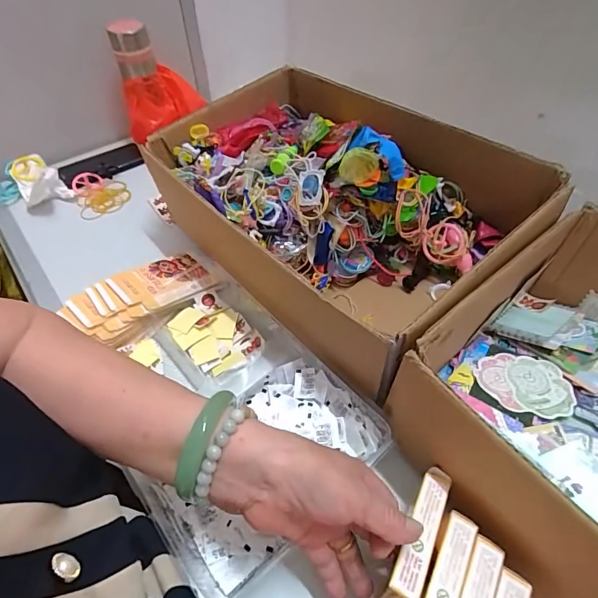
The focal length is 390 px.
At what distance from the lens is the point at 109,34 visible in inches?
25.18

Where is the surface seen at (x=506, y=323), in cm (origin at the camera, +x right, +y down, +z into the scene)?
(25.1, 2.9, 47.1)

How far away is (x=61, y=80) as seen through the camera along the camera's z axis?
805mm

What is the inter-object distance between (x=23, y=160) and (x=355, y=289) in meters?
0.612

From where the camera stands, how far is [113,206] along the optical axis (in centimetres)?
66.5

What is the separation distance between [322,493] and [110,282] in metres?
0.392

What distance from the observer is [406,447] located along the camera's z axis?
0.364 meters

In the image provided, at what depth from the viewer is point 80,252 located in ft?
2.025

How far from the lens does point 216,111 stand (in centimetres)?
57.3

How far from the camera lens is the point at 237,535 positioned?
34.0cm

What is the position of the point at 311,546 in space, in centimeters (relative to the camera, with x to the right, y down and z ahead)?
(0.9, 18.1, 28.5)

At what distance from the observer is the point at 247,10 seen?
70.4 cm

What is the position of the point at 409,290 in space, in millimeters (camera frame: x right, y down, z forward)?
(142, -11, 501)

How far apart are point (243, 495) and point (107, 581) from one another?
9.1 centimetres

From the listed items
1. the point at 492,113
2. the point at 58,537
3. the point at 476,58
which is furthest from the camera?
the point at 492,113

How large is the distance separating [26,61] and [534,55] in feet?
3.303

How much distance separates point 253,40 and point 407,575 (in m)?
0.883

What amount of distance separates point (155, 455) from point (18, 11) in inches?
34.68

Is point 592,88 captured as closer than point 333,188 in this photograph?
No

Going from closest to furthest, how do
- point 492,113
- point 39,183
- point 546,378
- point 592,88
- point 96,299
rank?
point 546,378 < point 96,299 < point 592,88 < point 39,183 < point 492,113

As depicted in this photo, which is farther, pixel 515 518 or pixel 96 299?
pixel 96 299

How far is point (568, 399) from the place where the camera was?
1.288 feet

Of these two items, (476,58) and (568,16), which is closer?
(568,16)
